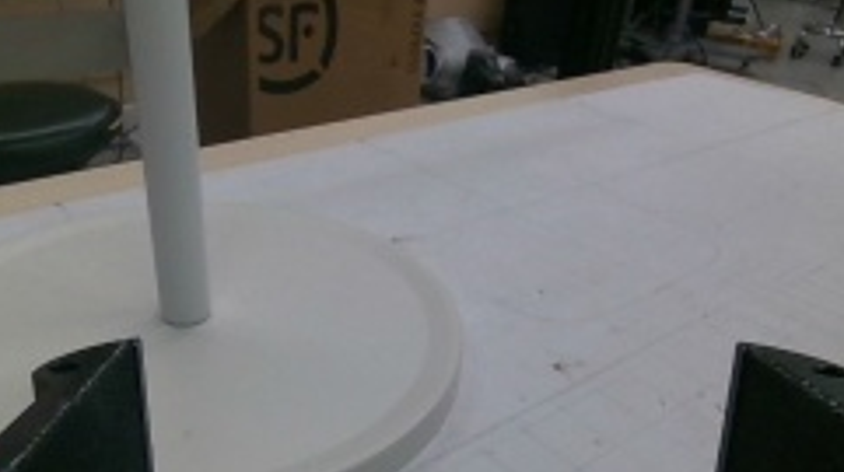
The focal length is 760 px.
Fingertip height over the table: 9.7 centimetres
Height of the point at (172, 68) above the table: 10.7 centimetres
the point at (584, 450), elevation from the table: 0.0 centimetres
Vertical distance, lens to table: 16.2 centimetres
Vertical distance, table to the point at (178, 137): 8.5 centimetres
